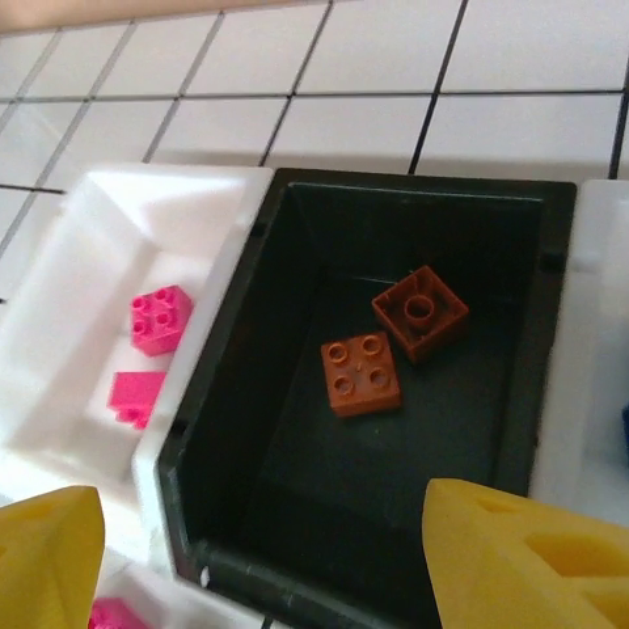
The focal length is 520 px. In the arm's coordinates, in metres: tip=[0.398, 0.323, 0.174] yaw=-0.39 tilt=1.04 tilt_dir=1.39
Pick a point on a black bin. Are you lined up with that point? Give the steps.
Black bin: at (222, 355)
Going straight down, the gripper lands at: (387, 577)
Error right in the picture ≈ -0.041 m
Error up in the picture ≈ 0.075 m
Picture right, in the arm's axes = (cos(yaw), sin(yaw)) = (cos(-0.39), sin(-0.39)) = (0.925, -0.380)
Picture up, in the arm's axes = (-sin(yaw), cos(yaw)) = (0.380, 0.925)
Move = error right × picture right + error up × picture up = -0.041 × (0.925, -0.380) + 0.075 × (0.380, 0.925) = (-0.009, 0.085) m
Goal = tip + move = (0.398, 0.323) + (-0.009, 0.085) = (0.389, 0.408) m
Distance to move = √((-0.009)² + 0.085²) = 0.085 m
Lined up (within 0.02 m)? 0.085 ≥ 0.02, so no
